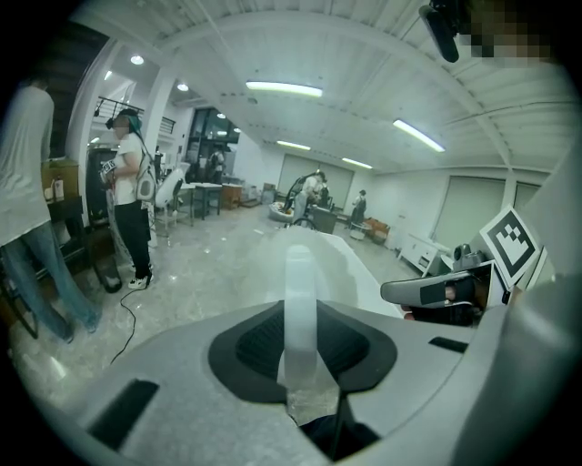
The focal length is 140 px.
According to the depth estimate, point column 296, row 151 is 5.27 m from the camera.
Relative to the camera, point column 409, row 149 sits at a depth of 2.56 m.
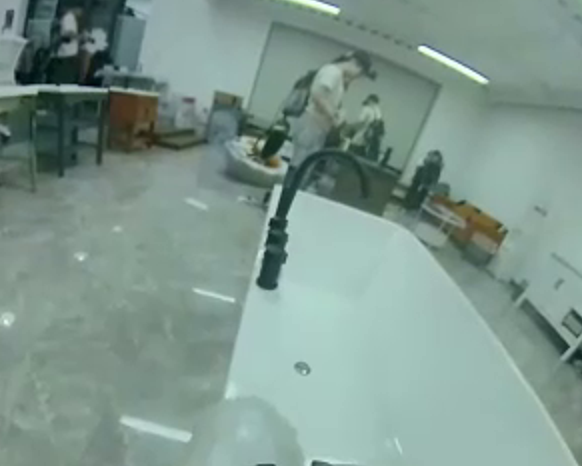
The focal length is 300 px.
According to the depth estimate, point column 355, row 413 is 0.89 m from the camera.
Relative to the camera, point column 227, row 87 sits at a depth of 5.64 m.
